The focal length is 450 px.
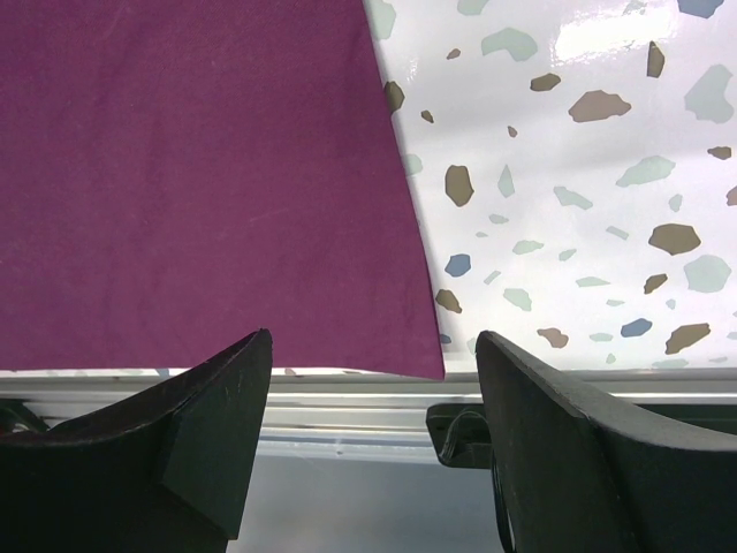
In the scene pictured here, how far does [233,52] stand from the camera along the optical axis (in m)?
0.179

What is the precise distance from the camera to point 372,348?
0.911 feet

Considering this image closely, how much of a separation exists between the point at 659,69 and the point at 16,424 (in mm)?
592

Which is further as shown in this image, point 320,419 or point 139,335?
point 320,419

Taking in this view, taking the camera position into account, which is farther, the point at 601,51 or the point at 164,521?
the point at 601,51

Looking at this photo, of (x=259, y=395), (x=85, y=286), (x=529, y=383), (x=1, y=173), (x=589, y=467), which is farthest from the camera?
(x=85, y=286)

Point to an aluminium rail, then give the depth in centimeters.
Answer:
(344, 410), 34.2 centimeters

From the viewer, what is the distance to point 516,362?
0.362 feet

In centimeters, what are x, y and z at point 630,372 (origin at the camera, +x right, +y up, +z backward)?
(14.6, -5.1, -25.9)

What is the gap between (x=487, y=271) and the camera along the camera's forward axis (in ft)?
0.755

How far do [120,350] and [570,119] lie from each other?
0.338 metres

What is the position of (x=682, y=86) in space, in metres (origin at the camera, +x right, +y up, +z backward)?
(0.109, 0.070, -0.160)

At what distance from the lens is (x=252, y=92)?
0.621 feet

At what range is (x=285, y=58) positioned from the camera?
17.7cm

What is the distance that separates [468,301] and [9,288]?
31.5 centimetres

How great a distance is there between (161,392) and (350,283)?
0.164m

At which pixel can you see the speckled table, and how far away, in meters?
(577, 174), 0.188 meters

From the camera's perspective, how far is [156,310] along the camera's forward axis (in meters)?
0.300

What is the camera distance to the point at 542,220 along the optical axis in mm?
205
